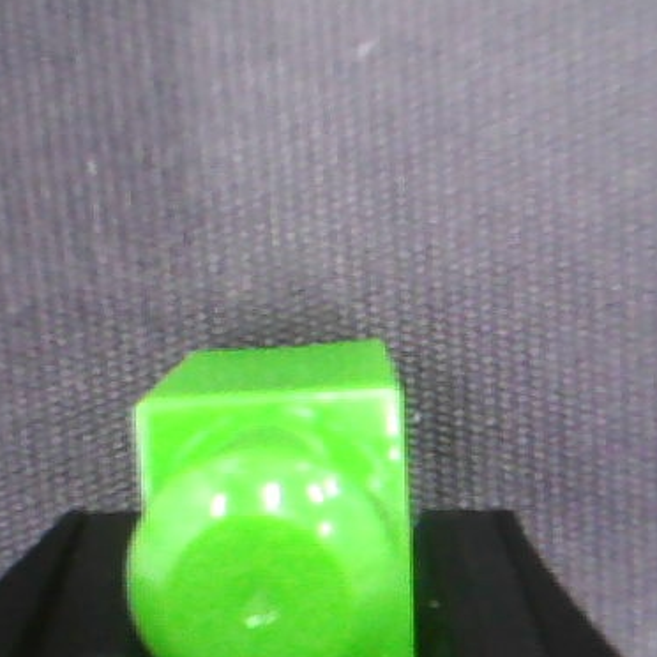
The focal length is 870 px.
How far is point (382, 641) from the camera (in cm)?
8.8
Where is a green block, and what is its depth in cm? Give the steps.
Pixel: (269, 573)
Edge pixels: (127, 575), (411, 557)
Apparent size = √((411 − 127)² + (575 − 557)²) = 285 px
Actual size ≈ 2.8 cm
Distance = focal length × actual size / apparent size = 870 × 2.8 / 285 = 8.5 cm
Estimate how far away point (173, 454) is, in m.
0.093
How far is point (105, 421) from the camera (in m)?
0.141
